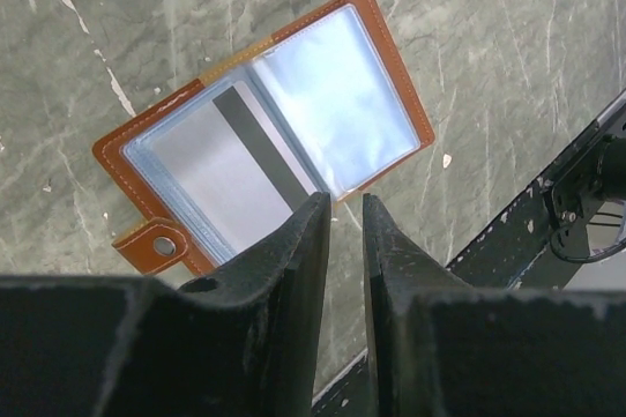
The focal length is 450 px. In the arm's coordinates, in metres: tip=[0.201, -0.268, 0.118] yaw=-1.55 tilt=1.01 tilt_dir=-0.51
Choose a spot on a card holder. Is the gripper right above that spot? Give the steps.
Card holder: at (267, 140)
Spot straight below the gripper: (246, 179)
Gap right in the picture ≈ 0.011 m
Gap up in the picture ≈ 0.020 m
Picture right, in the arm's axes = (cos(yaw), sin(yaw)) = (cos(-1.55), sin(-1.55)) = (0.021, -1.000)
Picture up, in the arm's axes = (-sin(yaw), cos(yaw)) = (1.000, 0.021)
Move = gap right · picture right + gap up · picture up = 0.011 · (0.021, -1.000) + 0.020 · (1.000, 0.021) = (0.020, -0.011) m
Goal = tip + move = (0.201, -0.268) + (0.020, -0.011) = (0.221, -0.279) m
Length of the move = √(0.020² + (-0.011)²) = 0.023 m
Lined up (within 0.02 m)? 0.023 ≥ 0.02, so no
